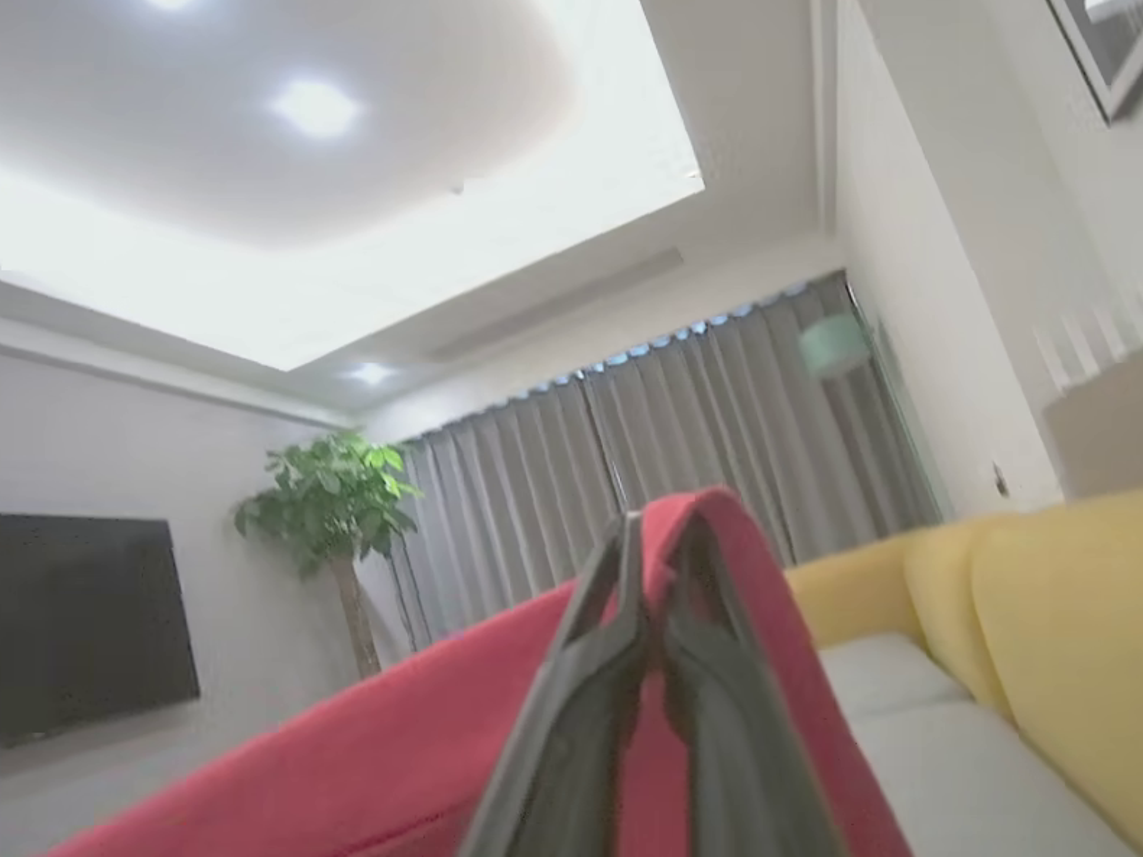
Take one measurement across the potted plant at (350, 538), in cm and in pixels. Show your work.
Real size ≈ 66.8 cm
Edge pixels: (306, 577), (412, 486)
Apparent size = √((412 - 306)² + (577 - 486)²) = 140 px
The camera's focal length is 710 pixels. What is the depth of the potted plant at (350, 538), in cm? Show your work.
Depth = focal length · real size / apparent size = 710 · 66.8 / 140 = 338.8 cm
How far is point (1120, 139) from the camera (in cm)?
140.8
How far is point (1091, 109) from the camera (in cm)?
147.4
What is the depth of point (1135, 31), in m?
1.191
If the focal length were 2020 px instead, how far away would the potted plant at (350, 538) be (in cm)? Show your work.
Depth = focal length · real size / apparent size = 2020 · 66.8 / 140 = 963.8 cm
